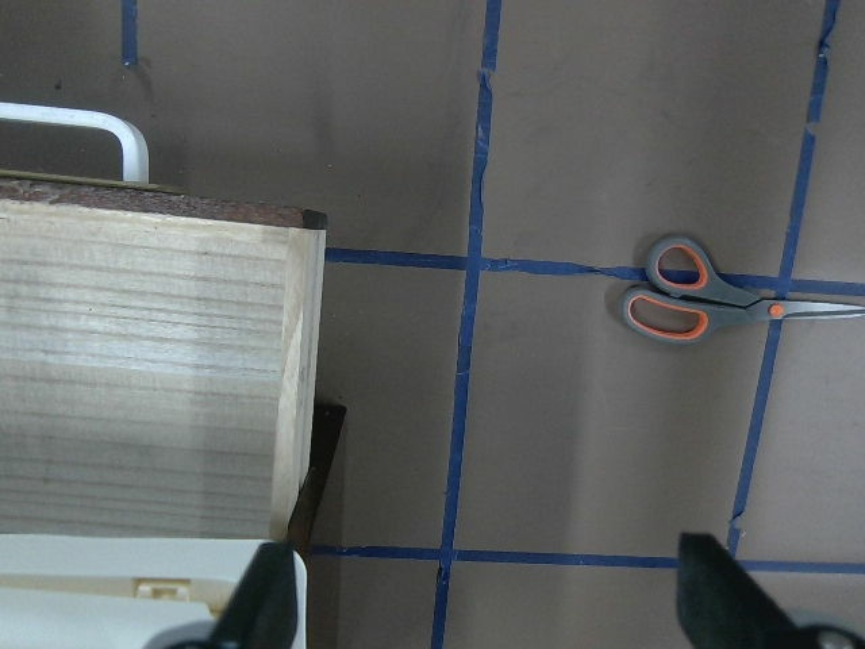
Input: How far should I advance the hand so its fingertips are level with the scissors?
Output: 32.3 centimetres
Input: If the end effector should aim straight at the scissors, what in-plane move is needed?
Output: Right by 20.3 centimetres, up by 3.7 centimetres
